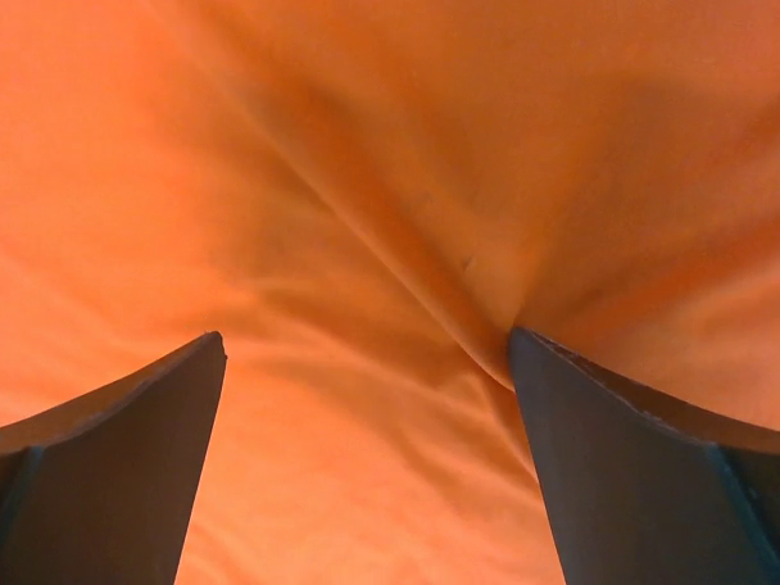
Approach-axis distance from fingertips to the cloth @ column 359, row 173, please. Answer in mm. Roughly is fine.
27 mm.
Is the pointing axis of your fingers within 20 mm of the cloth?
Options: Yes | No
No
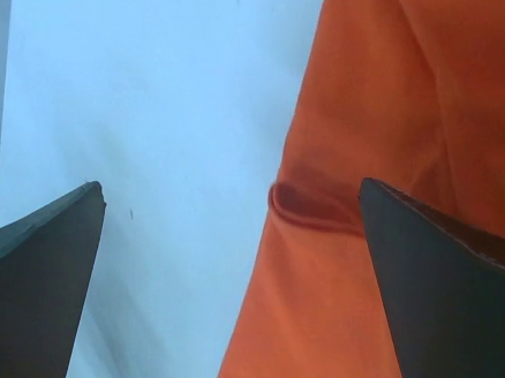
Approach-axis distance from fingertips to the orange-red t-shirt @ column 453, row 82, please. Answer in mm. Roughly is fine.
21 mm.
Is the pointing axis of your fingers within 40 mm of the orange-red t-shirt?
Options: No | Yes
No
